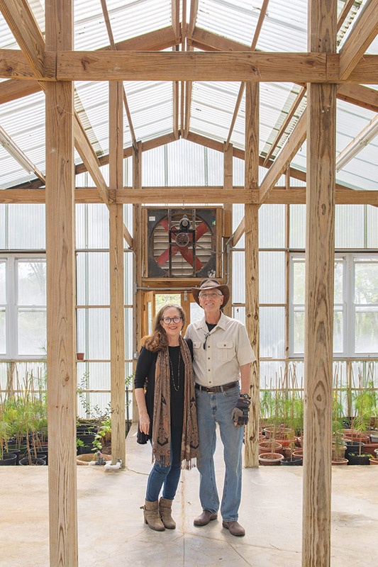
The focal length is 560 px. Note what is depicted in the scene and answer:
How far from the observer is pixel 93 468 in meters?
5.46

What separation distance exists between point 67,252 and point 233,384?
4.95 feet

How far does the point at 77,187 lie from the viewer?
9.69m

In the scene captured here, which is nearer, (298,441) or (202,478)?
(202,478)

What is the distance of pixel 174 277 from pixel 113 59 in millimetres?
6541

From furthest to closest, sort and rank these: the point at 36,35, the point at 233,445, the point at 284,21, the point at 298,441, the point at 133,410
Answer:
1. the point at 133,410
2. the point at 298,441
3. the point at 284,21
4. the point at 233,445
5. the point at 36,35

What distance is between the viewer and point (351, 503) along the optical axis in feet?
14.4

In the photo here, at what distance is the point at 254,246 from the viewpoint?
551cm

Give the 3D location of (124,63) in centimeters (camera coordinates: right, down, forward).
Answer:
(-34, -117, 300)

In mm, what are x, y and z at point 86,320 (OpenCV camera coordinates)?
(-1758, 637, 9641)

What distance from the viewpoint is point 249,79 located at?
3039 mm

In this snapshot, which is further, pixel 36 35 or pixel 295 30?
pixel 295 30

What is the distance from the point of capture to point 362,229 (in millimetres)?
9859

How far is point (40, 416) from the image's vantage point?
722 centimetres

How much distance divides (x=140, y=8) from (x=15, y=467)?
200 inches

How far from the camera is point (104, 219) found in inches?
388

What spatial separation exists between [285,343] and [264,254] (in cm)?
157

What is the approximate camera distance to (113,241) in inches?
224

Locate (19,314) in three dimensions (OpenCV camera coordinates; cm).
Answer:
(-295, 54, 980)

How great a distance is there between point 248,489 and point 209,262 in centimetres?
524

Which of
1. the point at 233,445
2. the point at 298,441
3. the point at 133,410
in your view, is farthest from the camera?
the point at 133,410

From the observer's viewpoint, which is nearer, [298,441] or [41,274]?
[298,441]

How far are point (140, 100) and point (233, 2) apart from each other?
2.48m
